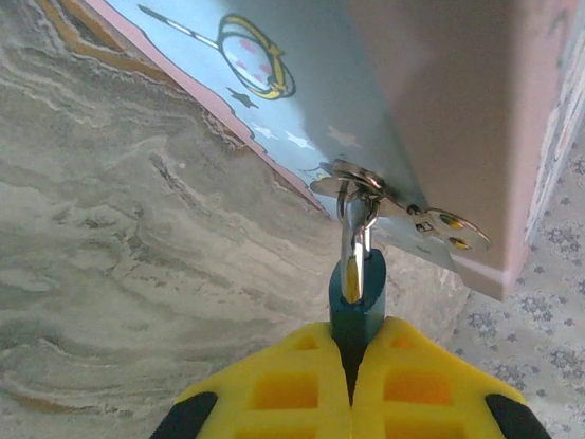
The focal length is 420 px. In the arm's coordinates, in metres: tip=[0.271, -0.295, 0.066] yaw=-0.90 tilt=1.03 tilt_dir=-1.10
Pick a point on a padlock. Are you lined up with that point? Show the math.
Padlock: pixel (355, 297)
Where the gripper would land if lowered vertically: (191, 264)
Error right in the picture ≈ -0.002 m
Error up in the picture ≈ 0.022 m, after correcting for the viewing angle (in raw pixels, the point is below the landing spot)
Picture right, in the arm's axes = (cos(yaw), sin(yaw)) = (cos(-0.90), sin(-0.90)) = (0.622, -0.783)
Picture up, in the arm's axes = (-sin(yaw), cos(yaw)) = (0.783, 0.622)
Move = error right × picture right + error up × picture up = -0.002 × (0.622, -0.783) + 0.022 × (0.783, 0.622) = (0.016, 0.015) m
Target = tip + move = (0.271, -0.295) + (0.016, 0.015) = (0.287, -0.280) m
Length of the move = √(0.016² + 0.015²) = 0.022 m
Lined up (within 0.02 m)? 0.022 ≥ 0.02, so no
